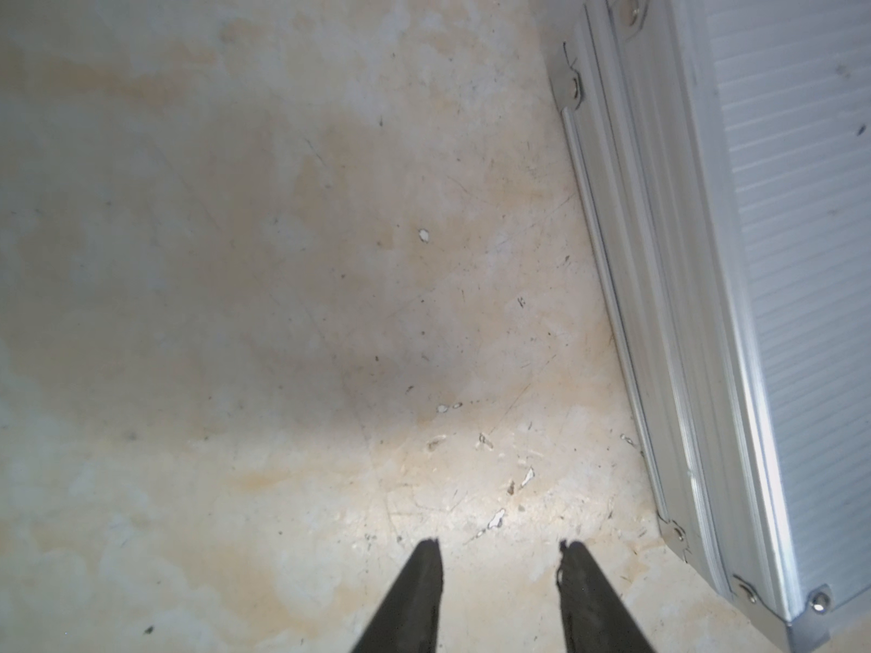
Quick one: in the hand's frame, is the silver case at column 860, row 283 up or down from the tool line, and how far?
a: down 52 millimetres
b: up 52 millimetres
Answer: b: up 52 millimetres
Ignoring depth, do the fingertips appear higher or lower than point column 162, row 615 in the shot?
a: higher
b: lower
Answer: a: higher
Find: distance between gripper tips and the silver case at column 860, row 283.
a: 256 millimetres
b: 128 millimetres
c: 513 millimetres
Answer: b: 128 millimetres
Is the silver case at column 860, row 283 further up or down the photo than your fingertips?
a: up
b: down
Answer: a: up
